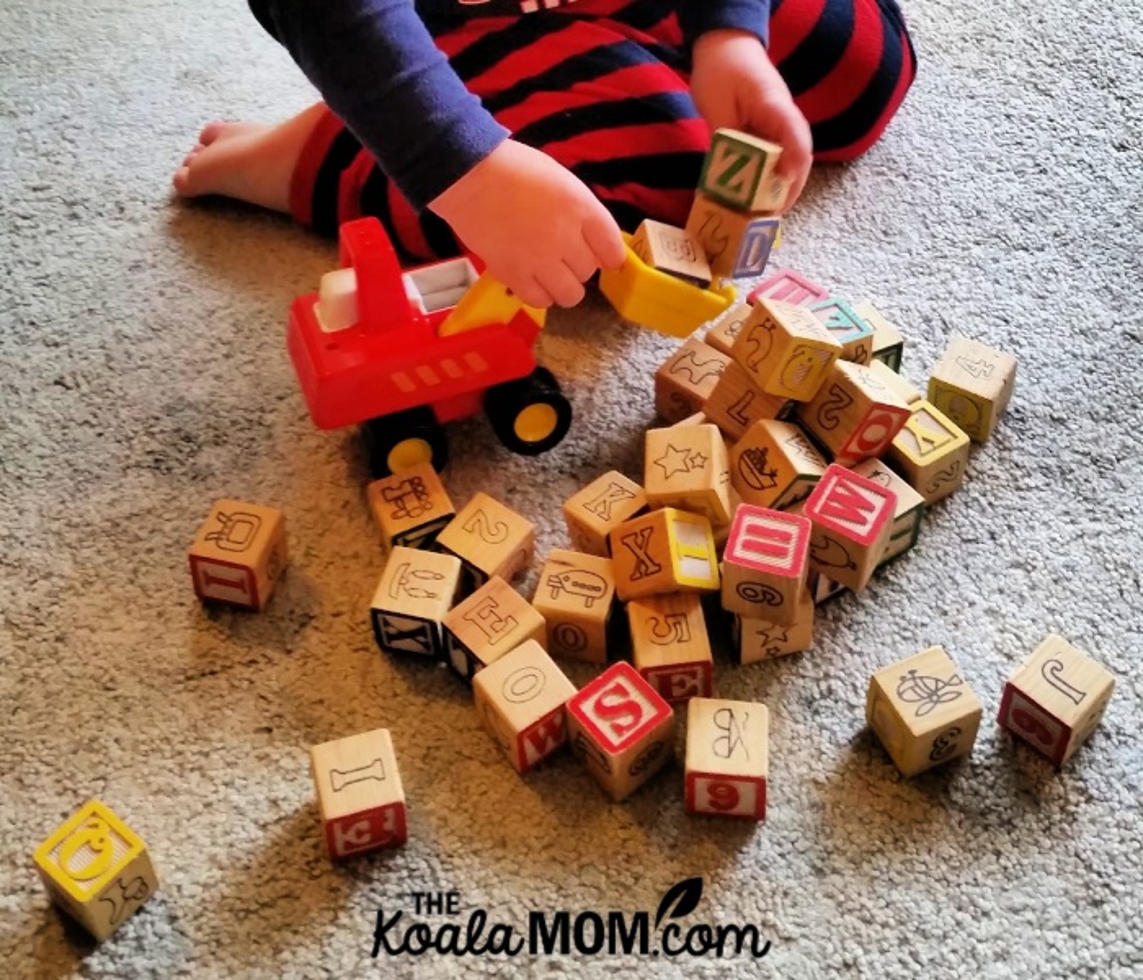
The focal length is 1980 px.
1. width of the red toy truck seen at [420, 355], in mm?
88
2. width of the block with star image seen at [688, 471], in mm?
35
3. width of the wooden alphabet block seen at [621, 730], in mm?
35
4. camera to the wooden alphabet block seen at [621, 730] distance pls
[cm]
65.9
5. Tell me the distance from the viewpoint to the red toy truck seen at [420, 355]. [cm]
74.5
